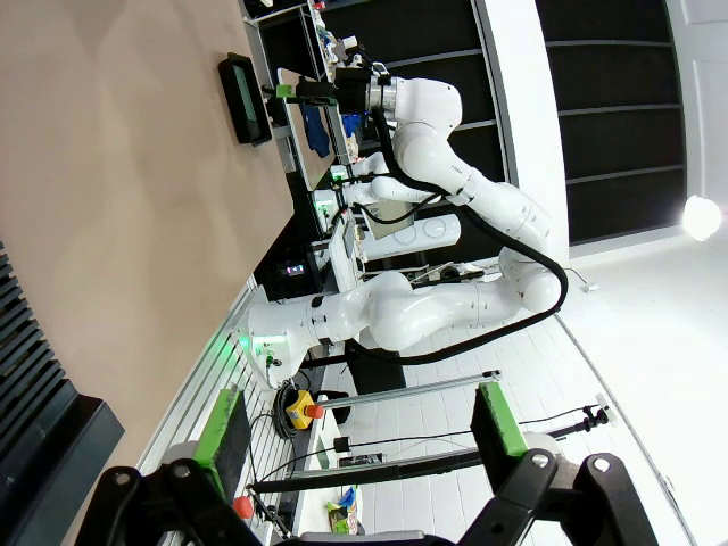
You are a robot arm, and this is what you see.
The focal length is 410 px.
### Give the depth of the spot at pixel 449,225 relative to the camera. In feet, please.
14.3 feet

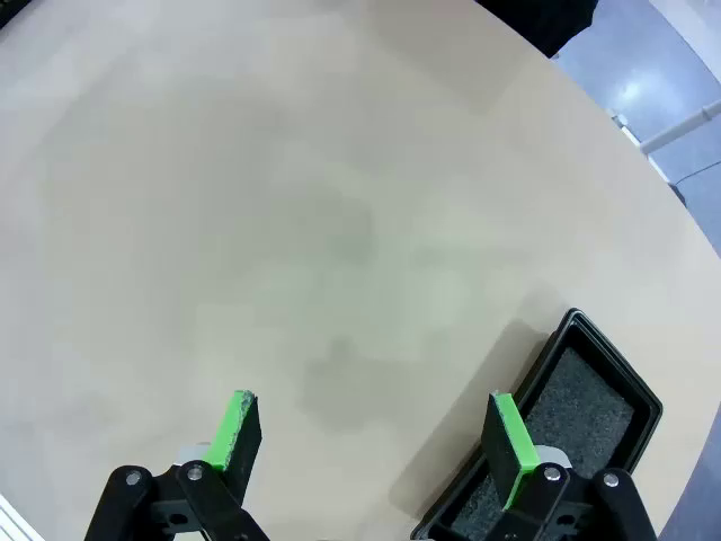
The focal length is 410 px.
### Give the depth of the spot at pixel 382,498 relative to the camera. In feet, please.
0.8 feet

